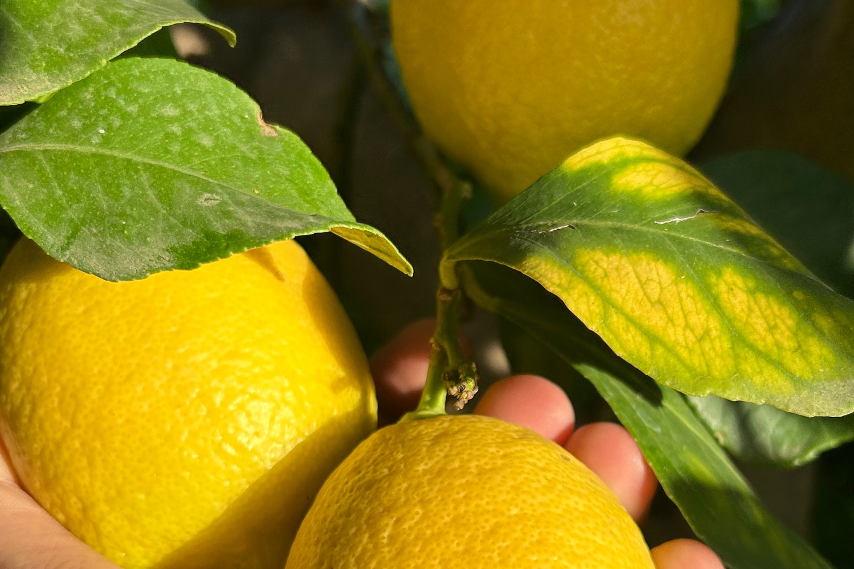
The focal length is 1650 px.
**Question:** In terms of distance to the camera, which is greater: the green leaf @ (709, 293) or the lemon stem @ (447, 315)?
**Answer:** The farther one is the lemon stem.

